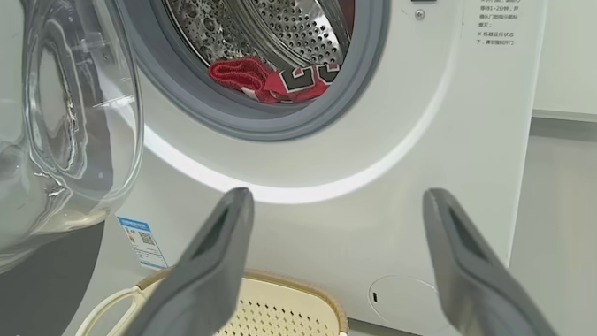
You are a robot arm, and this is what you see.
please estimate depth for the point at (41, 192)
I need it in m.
0.265 meters

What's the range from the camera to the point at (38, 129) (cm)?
27.1 centimeters

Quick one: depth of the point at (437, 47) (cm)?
36.1 centimeters

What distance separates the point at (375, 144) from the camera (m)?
0.440 meters

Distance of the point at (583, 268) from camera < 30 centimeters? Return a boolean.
false

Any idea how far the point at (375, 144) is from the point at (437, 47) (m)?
0.118 meters

